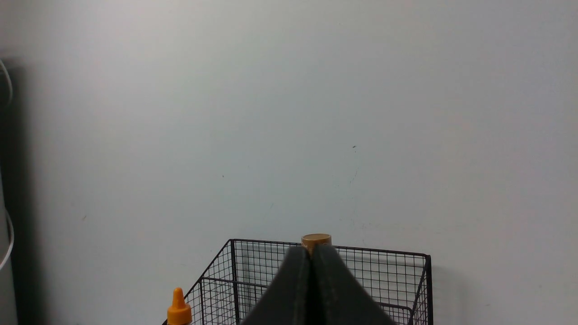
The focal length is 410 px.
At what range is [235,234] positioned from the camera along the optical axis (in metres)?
0.76

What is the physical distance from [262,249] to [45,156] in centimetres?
61.9

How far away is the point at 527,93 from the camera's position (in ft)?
1.70

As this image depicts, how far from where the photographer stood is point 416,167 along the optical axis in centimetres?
59.3

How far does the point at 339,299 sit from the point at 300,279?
12mm

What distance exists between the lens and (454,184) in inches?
22.58

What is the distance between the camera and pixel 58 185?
38.52 inches

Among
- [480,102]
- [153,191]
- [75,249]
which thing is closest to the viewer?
[480,102]

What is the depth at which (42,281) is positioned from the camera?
106.5 cm

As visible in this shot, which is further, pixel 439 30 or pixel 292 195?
pixel 292 195

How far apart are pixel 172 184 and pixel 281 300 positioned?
77.0 cm

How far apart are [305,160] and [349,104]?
11.7 centimetres

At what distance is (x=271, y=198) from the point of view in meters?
0.71

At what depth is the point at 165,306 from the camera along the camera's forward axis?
2.865ft

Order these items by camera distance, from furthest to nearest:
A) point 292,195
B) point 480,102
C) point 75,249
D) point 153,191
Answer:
point 75,249
point 153,191
point 292,195
point 480,102

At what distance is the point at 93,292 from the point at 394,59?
0.86m

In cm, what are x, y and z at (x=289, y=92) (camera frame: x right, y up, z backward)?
(-1.4, 12.7, -66.9)

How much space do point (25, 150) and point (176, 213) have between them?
499 mm

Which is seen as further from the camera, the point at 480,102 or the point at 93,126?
the point at 93,126

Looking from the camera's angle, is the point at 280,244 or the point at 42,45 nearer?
the point at 280,244

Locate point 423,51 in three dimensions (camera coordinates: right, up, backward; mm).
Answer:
(174, 163, -567)

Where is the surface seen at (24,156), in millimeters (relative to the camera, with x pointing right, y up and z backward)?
(-680, 34, -1024)

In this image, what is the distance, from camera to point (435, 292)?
0.61 m
